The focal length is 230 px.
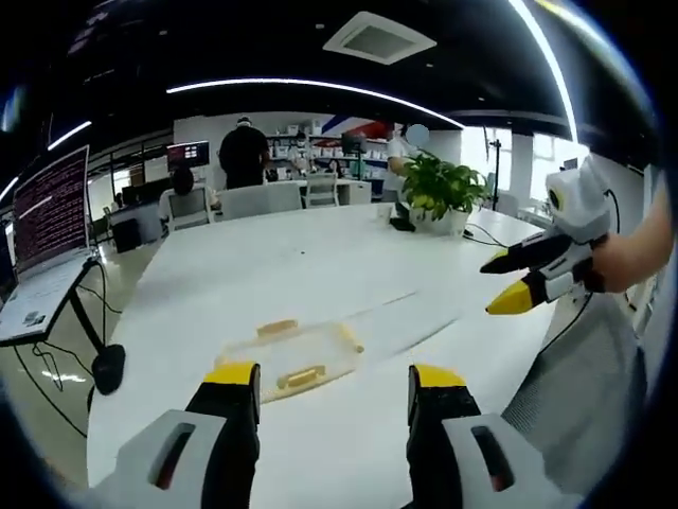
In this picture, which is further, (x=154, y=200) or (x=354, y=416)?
(x=154, y=200)

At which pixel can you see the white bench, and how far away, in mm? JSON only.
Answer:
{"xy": [318, 265], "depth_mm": 556}

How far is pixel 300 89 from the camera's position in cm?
397.5

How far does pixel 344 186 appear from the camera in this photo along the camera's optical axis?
3.387 metres

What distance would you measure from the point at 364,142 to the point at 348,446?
4.989 metres

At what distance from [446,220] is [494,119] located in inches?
232.49

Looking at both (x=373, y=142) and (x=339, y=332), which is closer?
(x=339, y=332)

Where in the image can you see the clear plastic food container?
(288, 360)

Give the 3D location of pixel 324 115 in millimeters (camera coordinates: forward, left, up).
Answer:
(5265, 271, 4093)

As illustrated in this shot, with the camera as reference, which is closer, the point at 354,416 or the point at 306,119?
the point at 354,416

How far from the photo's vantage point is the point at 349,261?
0.583 metres

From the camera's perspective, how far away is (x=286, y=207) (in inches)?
47.97

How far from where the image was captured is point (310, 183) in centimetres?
310.3

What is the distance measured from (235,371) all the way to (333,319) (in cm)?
28.4

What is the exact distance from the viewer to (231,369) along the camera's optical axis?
90 millimetres

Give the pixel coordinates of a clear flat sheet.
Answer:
[413,323]

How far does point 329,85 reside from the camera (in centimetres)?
337.8

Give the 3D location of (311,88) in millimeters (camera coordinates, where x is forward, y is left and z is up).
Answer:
(3937, 508, 3932)

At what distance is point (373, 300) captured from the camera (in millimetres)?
419

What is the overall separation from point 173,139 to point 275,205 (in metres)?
5.245

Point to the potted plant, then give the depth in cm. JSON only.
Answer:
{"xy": [436, 191], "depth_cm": 74.9}

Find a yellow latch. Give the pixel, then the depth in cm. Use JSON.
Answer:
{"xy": [278, 329], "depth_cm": 30.8}
